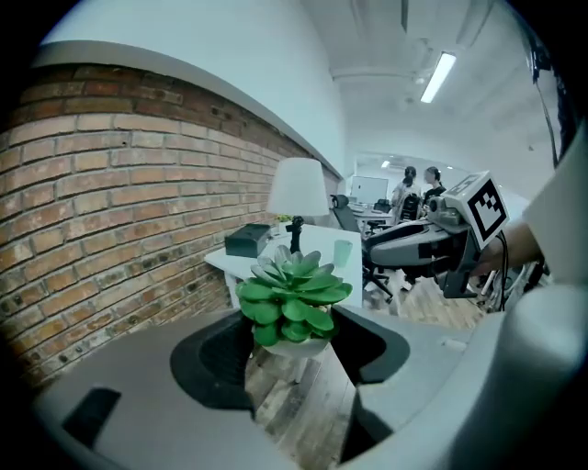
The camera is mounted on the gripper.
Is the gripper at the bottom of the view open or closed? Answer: Partly open, around something
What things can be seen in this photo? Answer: A succulent plant, a gripper, a table lamp, a dark box, a pale green cup, a white table, a brick wall, office chairs, people and another device with a black-and-white marker.
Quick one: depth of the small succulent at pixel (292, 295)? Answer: That's 3.5 in.
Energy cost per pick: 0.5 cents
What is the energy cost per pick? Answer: 0.5 cents
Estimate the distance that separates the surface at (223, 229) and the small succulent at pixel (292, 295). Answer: Best guess: 26.2 in.
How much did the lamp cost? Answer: Can't tell from the photo
